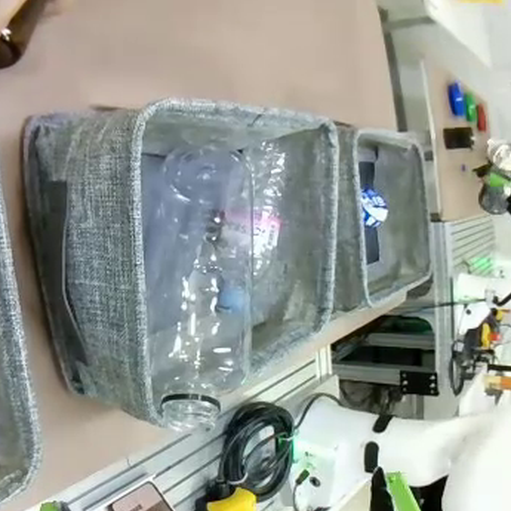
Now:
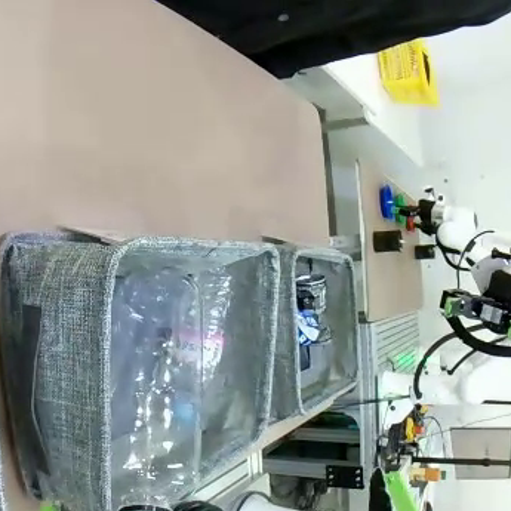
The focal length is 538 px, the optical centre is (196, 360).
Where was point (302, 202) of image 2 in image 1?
[364, 87]
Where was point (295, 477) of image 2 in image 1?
[369, 384]
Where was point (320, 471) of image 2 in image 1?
[394, 377]
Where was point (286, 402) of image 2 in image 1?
[352, 292]
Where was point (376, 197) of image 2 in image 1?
[445, 94]
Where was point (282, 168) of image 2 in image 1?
[339, 51]
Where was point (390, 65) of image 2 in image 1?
out of view
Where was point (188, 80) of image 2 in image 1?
out of view
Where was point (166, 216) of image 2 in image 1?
[213, 96]
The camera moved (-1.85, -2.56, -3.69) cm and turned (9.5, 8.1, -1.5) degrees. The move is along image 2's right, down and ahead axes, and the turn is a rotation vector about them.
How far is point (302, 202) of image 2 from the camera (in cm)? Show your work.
In image 1: (364, 87)
Lens distortion: too large to triangulate
Depth ≈ 90.8 cm
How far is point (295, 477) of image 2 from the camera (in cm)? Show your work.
In image 1: (369, 384)
Lens distortion: too large to triangulate
Depth ≈ 219.6 cm
